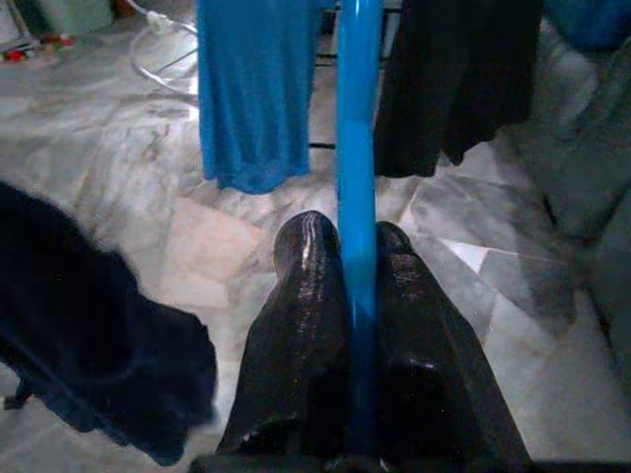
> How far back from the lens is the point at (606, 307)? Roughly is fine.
It's about 85 centimeters away.
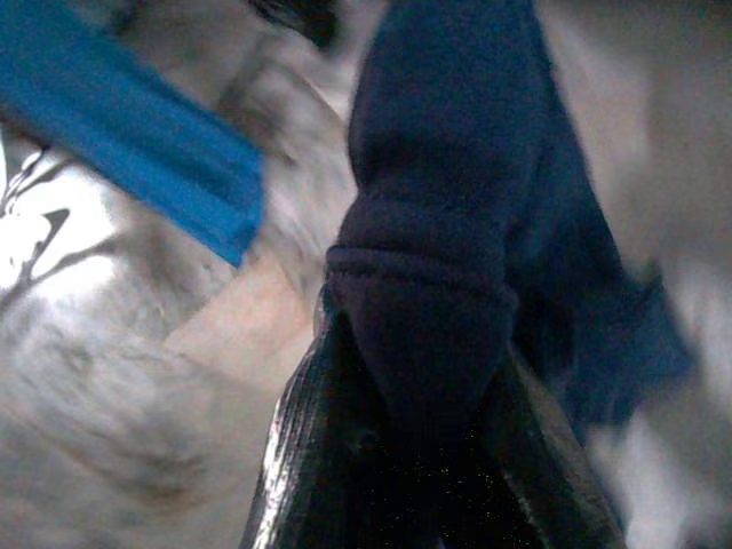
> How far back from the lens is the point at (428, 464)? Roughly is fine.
It's about 6 centimeters away.
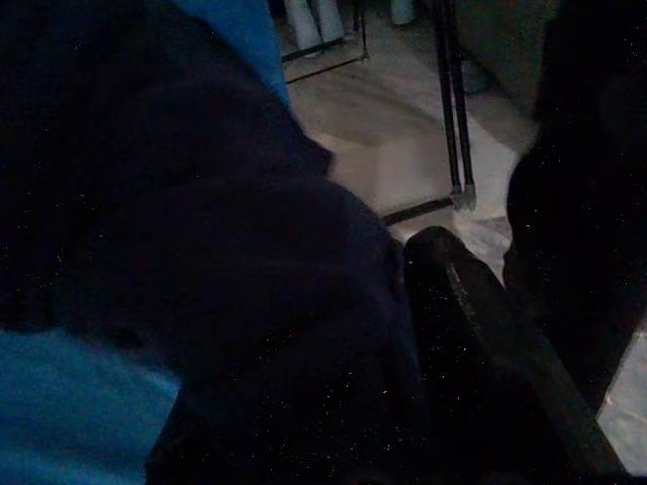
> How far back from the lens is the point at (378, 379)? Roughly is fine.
It's about 6 centimeters away.
